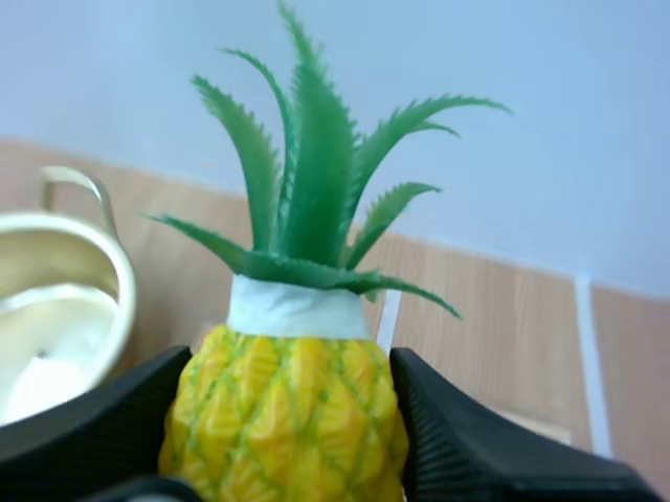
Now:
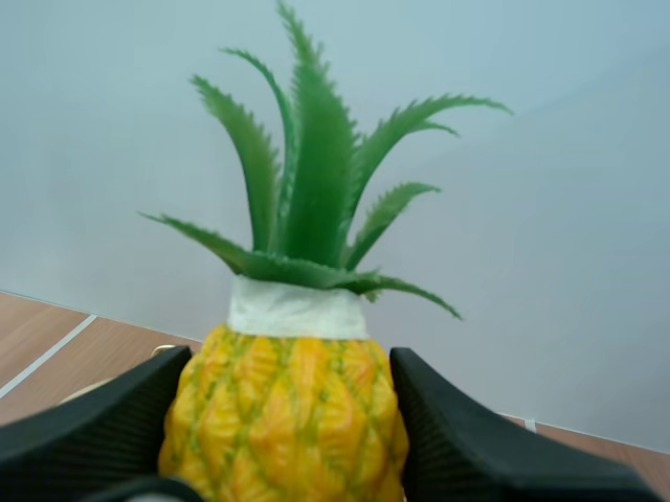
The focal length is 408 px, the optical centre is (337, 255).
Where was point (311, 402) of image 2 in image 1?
moved
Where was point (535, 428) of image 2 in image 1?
[588, 292]
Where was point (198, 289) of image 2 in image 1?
[117, 91]
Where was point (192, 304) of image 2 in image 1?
[117, 117]
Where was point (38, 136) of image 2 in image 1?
out of view
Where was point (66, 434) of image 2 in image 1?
on the gripper
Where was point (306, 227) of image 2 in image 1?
moved
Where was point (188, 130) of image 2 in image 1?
out of view
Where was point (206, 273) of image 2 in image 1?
[121, 64]
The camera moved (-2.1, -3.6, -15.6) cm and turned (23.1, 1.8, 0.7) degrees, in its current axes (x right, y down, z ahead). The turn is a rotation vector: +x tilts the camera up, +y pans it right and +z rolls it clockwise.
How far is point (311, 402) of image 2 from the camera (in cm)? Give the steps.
In image 1: it moved, so can't triangulate
Depth by eye: about 8.3 cm
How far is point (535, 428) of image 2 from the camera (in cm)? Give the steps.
In image 1: (588, 292)
Lens distortion: small
Corrected for the turn = (588, 292) rotated by (-23.1, -1.8, -0.7) degrees = (603, 468)
Disparity in x = 603 - 535 = 68 px
Pixels from centre = 603 - 337 = 266 px
Depth = (focal length * move right - pixels from centre * move ahead) / disparity = (408 * (-2.1) - 266 * (-15.6)) / 68 = (-856.8 - (-4149.6)) / 68 = 3292.8 / 68 = 48.4 cm
